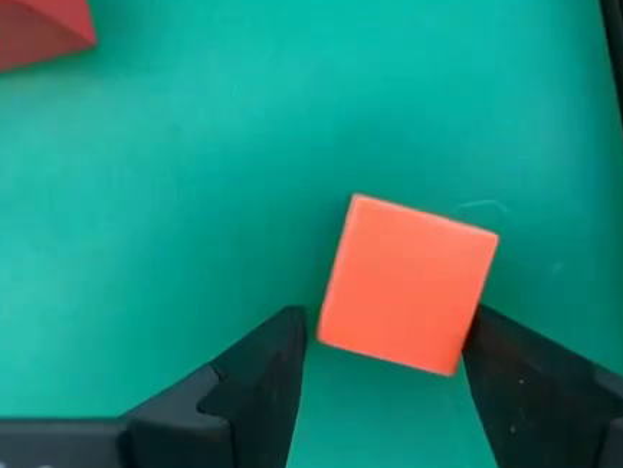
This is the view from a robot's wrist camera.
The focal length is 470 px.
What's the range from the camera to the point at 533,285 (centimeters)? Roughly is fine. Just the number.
10
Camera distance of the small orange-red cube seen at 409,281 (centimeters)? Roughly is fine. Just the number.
9
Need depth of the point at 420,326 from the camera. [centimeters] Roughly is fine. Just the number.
9
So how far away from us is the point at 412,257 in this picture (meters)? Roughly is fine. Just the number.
0.09
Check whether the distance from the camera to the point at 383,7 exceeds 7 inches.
No
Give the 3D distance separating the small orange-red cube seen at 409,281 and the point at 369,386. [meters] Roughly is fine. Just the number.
0.03
